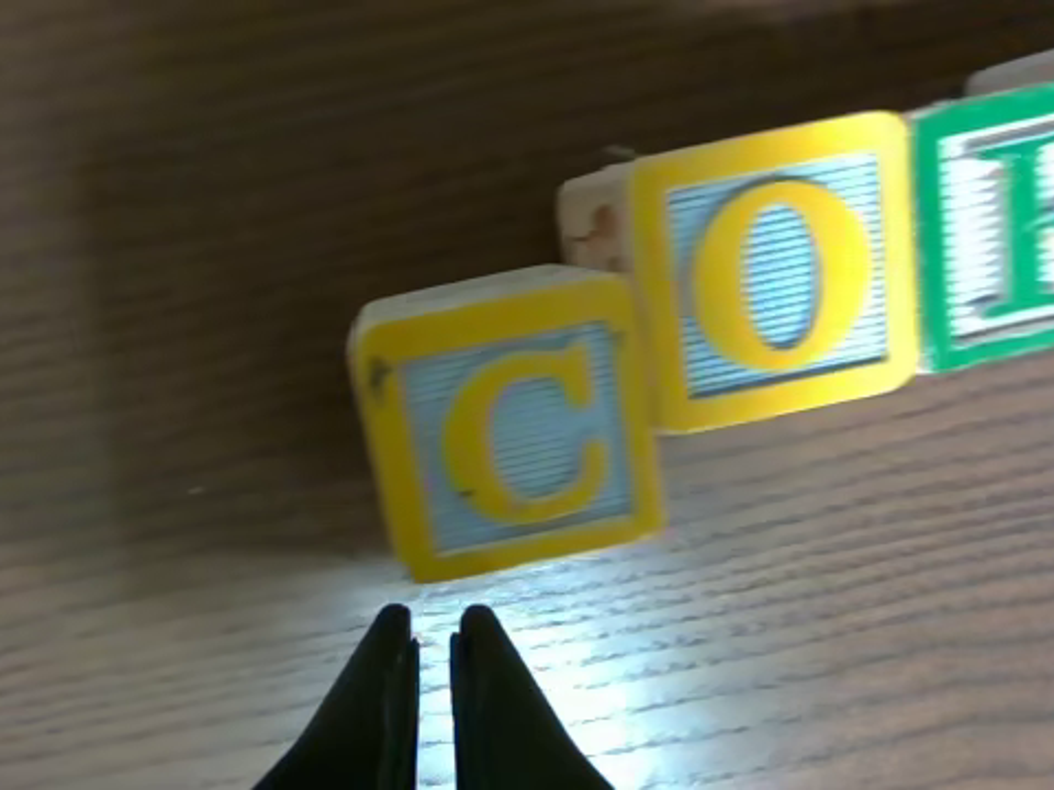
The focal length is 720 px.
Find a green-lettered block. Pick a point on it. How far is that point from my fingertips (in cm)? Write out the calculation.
Where the fingertips would meet: pixel (421, 649), depth ~ 9.5 cm
Green-lettered block: pixel (1022, 152), depth ~ 7.3 cm
Ahead = object depth - fingertip depth = 7.3 - 9.5 = -2.2 cm
Right of the fingertips ~ 6.3 cm
Down from the fingertips ~ -5.9 cm
Distance = sqrt(ahead**2 + right**2 + down**2) = sqrt((-2.2)**2 + 6.3**2 + (-5.9)**2) = 8.9 cm
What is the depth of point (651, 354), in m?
0.08
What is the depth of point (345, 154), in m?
0.10
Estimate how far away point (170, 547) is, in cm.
10.9
